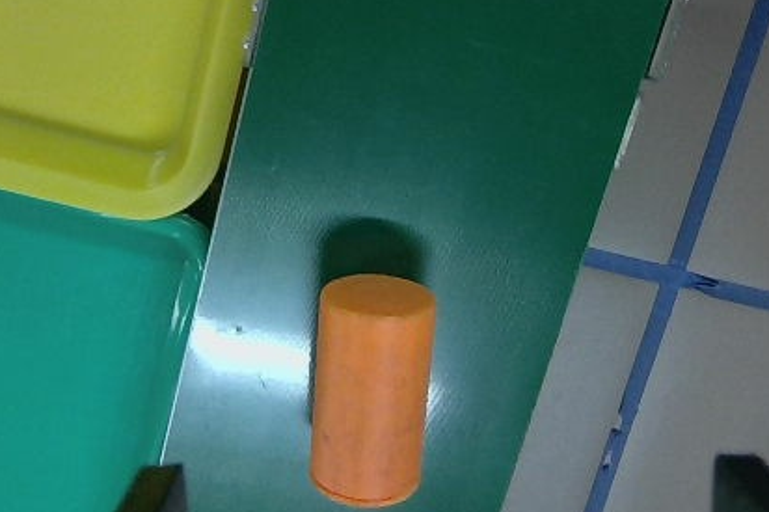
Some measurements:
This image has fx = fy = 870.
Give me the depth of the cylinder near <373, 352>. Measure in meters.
0.332 metres
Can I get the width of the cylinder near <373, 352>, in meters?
0.045 metres
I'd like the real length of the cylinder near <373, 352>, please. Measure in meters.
0.093 metres
